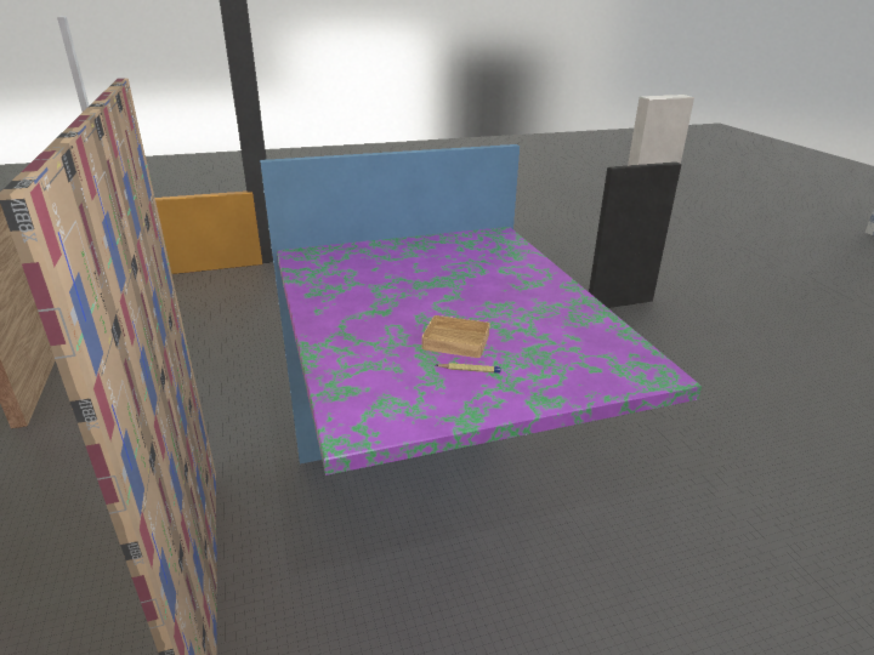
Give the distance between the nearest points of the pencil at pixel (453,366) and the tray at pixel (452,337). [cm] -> about 3.5 cm
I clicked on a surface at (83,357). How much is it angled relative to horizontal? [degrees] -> about 89°
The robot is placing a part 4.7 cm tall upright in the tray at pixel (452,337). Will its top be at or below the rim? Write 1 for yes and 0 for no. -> 0
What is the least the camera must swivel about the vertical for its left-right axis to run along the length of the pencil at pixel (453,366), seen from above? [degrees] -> about 7°
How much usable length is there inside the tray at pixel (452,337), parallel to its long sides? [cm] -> about 10.2 cm
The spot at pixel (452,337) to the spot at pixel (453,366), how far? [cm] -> about 10.4 cm
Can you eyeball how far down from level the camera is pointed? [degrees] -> about 29°
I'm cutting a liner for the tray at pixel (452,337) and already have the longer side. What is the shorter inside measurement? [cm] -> about 8.3 cm
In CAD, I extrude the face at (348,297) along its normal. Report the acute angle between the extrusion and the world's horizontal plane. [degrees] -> about 90°
